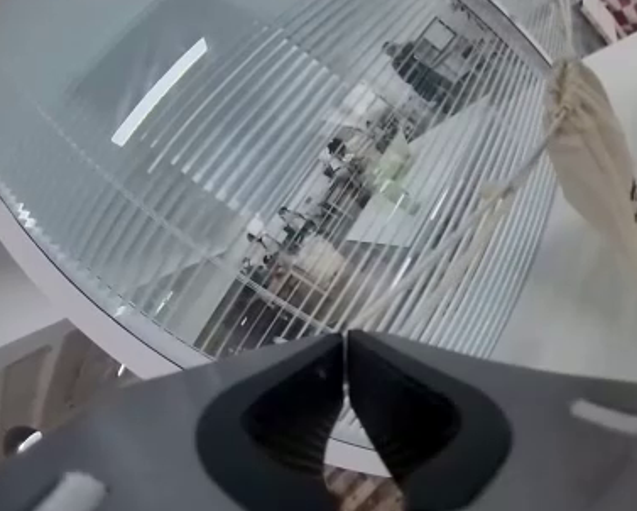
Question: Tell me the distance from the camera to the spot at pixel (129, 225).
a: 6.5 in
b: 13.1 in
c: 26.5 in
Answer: b

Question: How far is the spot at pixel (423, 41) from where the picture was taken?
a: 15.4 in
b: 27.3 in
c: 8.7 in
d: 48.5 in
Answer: a

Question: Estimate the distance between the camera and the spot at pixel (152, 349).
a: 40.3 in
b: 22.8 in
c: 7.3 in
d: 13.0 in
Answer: d

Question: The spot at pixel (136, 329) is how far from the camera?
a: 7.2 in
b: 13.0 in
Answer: b

